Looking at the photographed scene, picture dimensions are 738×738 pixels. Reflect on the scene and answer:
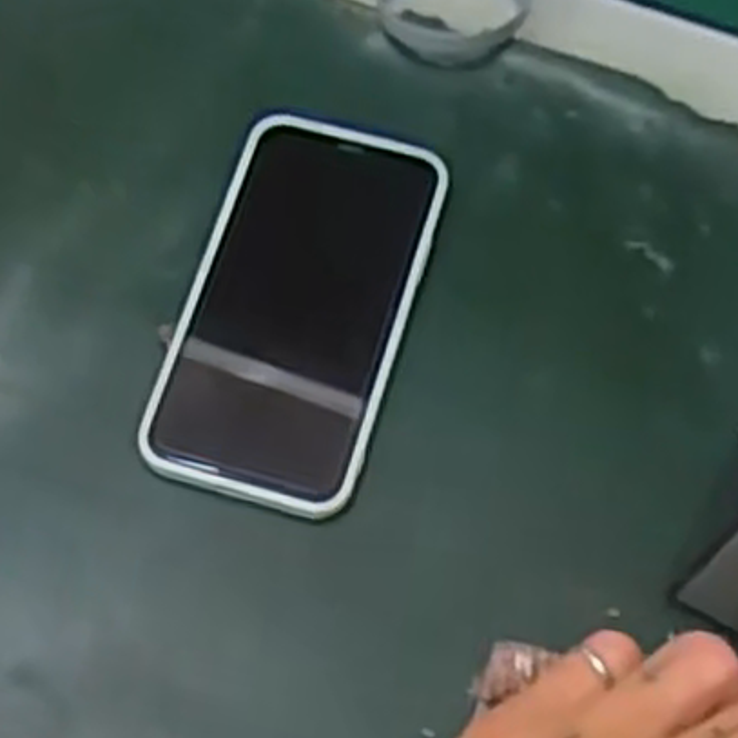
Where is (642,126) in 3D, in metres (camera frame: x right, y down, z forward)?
(0.098, -0.087, 0.511)

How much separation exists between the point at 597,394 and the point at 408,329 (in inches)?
2.65

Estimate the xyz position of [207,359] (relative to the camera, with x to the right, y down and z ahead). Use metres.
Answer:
(-0.055, -0.003, 0.455)

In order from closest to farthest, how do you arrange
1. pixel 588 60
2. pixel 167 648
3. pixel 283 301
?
pixel 167 648 < pixel 283 301 < pixel 588 60

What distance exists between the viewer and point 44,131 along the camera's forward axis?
498 millimetres

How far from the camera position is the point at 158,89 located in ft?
1.665

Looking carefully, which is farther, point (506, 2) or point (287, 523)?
point (506, 2)

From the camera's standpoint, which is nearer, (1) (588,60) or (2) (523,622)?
(2) (523,622)

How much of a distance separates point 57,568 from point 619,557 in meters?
0.184

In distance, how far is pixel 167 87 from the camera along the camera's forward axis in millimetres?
507

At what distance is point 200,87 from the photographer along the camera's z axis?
1.666ft

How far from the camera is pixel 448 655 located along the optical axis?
1.407ft

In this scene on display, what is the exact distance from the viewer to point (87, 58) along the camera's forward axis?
51.1 cm

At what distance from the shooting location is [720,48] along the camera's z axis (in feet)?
1.728

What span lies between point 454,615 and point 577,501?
56 millimetres

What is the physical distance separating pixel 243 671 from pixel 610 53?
0.269m

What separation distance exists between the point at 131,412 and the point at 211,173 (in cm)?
9.8

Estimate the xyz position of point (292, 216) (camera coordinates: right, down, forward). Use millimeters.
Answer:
(-27, -54, 482)

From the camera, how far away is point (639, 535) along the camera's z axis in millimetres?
444

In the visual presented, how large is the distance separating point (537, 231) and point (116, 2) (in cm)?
18.4

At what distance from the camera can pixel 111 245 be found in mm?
477

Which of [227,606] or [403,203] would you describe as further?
[403,203]

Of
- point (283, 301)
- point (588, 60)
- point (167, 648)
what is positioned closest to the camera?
point (167, 648)
